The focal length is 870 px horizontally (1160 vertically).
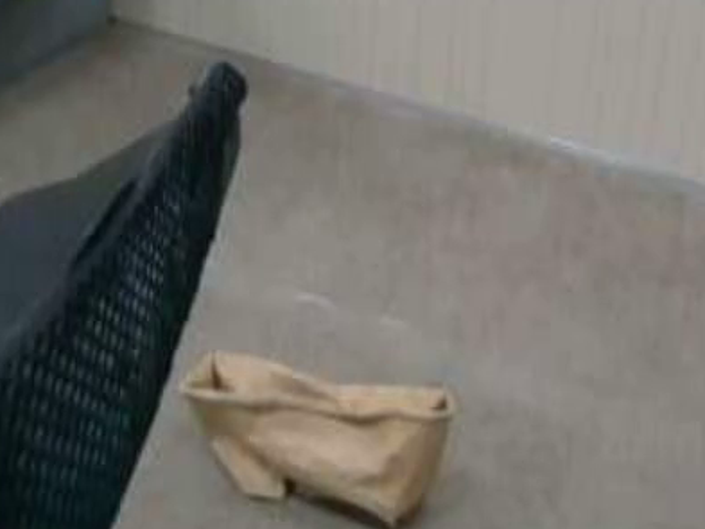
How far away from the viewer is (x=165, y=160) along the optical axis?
0.346ft

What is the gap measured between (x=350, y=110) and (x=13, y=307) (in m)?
1.135

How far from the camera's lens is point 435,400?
654mm

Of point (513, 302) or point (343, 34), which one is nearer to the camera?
point (513, 302)

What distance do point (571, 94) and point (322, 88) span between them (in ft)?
1.143

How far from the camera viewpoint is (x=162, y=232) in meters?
0.103

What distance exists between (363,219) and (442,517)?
372mm

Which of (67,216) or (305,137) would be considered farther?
(305,137)

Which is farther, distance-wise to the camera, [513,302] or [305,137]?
[305,137]

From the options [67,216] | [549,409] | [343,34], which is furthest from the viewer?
[343,34]

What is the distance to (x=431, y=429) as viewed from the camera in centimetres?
65.0

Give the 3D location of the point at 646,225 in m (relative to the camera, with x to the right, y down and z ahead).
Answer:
(0.353, -0.032, 1.027)

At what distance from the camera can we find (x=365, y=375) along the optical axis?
80.9 cm

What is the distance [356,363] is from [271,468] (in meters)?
0.154

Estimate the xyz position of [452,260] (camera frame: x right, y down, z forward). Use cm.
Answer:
(10.8, -0.2, 95.0)

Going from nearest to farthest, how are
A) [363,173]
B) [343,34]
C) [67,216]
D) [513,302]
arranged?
1. [67,216]
2. [513,302]
3. [363,173]
4. [343,34]

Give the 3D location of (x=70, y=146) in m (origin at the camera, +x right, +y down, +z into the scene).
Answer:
(-0.317, -0.106, 1.111)

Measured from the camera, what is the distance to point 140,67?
50.14 inches

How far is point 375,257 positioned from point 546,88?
348 millimetres

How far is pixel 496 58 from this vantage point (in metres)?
1.167

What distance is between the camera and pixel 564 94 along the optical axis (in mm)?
1142

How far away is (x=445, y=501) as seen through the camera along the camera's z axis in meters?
0.698

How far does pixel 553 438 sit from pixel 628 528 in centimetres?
9.5
